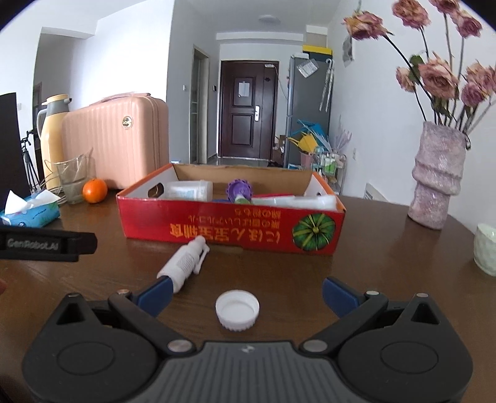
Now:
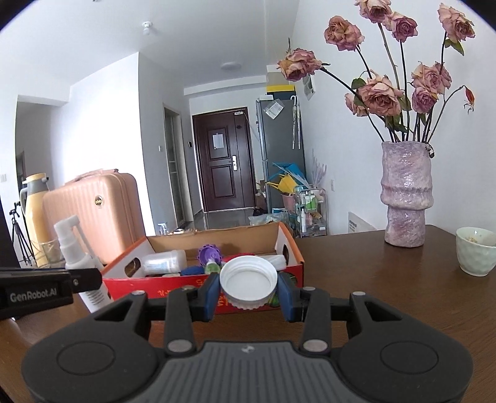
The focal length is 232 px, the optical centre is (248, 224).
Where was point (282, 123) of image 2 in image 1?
[313, 84]
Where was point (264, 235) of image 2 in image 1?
[297, 180]
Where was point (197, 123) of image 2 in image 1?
[225, 69]
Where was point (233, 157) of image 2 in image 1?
[256, 107]
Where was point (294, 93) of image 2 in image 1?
[331, 57]
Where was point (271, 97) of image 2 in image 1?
[307, 56]
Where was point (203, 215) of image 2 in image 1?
[216, 160]
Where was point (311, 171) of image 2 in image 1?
[335, 136]
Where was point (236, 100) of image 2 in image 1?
[269, 53]
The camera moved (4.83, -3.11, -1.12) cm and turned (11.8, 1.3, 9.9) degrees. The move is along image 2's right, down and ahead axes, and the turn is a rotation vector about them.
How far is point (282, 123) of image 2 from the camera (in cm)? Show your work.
Match in image 1: (313, 84)
Lens distortion: too large to triangulate
Estimated depth ~ 276.9 cm
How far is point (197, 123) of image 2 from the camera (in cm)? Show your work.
Match in image 1: (225, 69)
Lens distortion: too large to triangulate
Estimated depth ~ 440.7 cm
